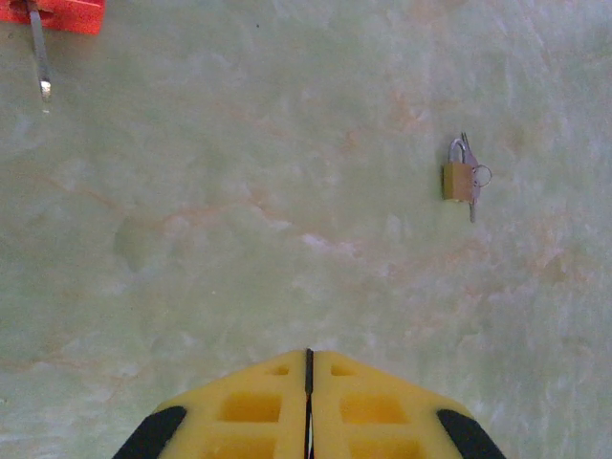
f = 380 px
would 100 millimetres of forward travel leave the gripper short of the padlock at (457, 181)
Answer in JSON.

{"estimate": true}

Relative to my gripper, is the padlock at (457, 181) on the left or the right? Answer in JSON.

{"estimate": "right"}

